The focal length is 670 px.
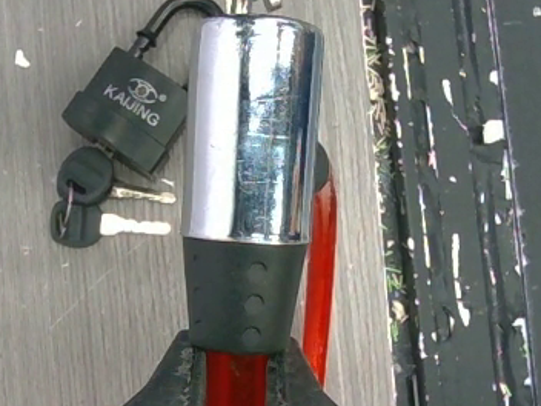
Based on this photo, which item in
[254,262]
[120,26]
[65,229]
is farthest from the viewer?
[120,26]

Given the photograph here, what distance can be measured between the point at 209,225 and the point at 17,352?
0.897 feet

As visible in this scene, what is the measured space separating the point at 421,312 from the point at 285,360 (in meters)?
0.257

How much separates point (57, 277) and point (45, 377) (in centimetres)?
5.5

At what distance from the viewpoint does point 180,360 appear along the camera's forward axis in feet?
0.393

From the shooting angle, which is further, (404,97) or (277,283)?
(404,97)

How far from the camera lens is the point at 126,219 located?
0.360 m

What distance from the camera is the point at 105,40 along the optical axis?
0.375 meters

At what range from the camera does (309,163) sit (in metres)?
0.121

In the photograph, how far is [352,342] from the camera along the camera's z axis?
35.9cm

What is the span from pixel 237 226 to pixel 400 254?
26.5 cm

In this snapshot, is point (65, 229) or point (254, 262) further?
point (65, 229)

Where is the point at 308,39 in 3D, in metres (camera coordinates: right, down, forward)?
(0.006, -0.028, 0.118)

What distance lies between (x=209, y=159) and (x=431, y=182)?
0.273 meters

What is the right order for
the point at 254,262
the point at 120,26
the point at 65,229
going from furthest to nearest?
1. the point at 120,26
2. the point at 65,229
3. the point at 254,262

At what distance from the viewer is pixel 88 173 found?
13.54 inches

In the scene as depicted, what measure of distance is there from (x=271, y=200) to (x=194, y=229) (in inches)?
0.60

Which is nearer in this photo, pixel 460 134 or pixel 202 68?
pixel 202 68

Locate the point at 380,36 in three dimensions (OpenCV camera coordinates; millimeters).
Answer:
(61, -92, 387)

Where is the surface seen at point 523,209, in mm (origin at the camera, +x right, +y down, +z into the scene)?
(138, 4, 370)

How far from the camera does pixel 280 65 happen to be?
11.6cm

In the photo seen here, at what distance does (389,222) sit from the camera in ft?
1.222

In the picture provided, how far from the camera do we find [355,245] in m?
0.366
